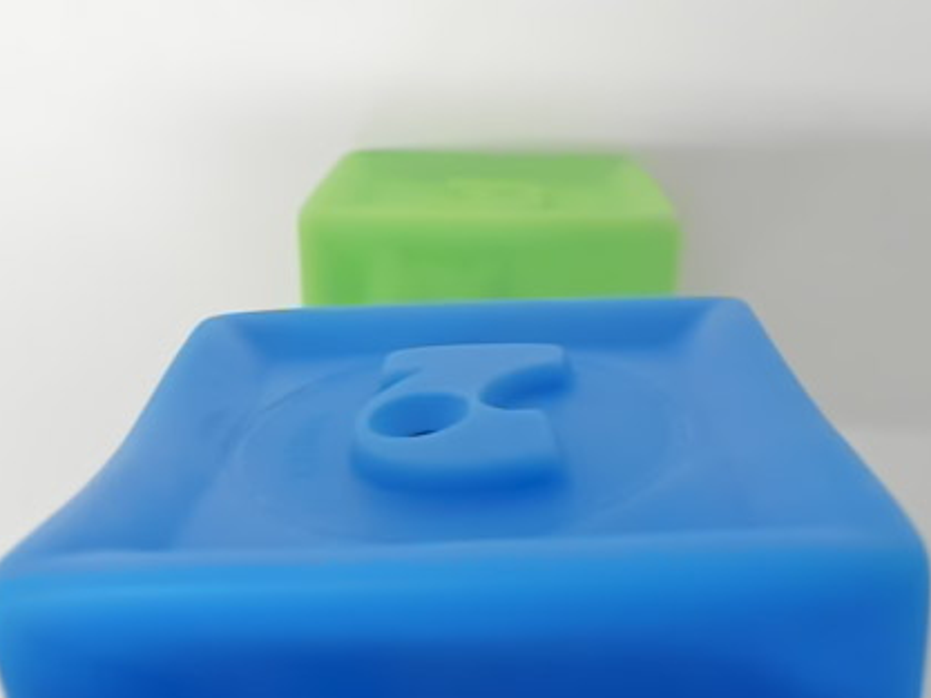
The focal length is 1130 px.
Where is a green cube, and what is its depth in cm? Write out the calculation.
Position in the image: (402, 226)
Opposite edges: (300, 229), (675, 219)
Apparent size = √((675 - 300)² + (229 - 219)²) = 375 px
Physical size ≈ 5.3 cm
Depth = focal length · physical size / apparent size = 1130 · 5.3 / 375 = 16.0 cm
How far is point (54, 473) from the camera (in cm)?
22.6
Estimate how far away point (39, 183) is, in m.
0.210
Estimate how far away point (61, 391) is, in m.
0.222
